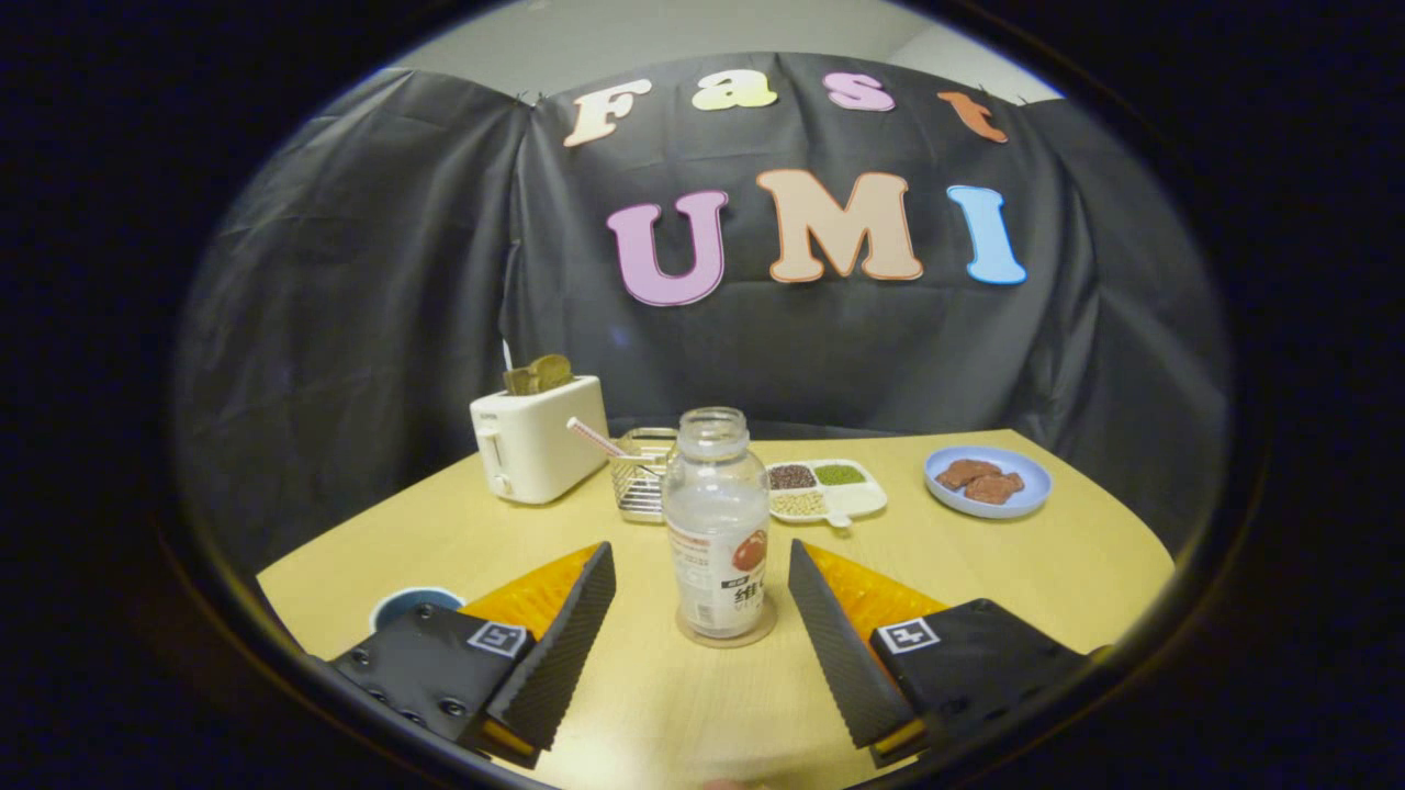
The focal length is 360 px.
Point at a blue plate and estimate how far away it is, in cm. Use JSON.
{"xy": [1008, 509], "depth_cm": 26.6}
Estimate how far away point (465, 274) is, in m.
0.701
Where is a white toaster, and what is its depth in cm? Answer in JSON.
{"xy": [538, 437], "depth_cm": 40.9}
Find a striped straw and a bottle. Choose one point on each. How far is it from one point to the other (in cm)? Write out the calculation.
Striped straw: at (596, 438), depth ≈ 34.0 cm
Bottle: at (718, 525), depth ≈ 16.8 cm
Difference across the image ≈ 12.0 cm
Depth difference = 34.0 - 16.8 = 17.2 cm
Distance = sqrt(difference across the image^2 + depth difference^2) = sqrt(12.0^2 + 17.2^2) = 21.0 cm
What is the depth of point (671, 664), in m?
0.181
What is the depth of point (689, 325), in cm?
76.6
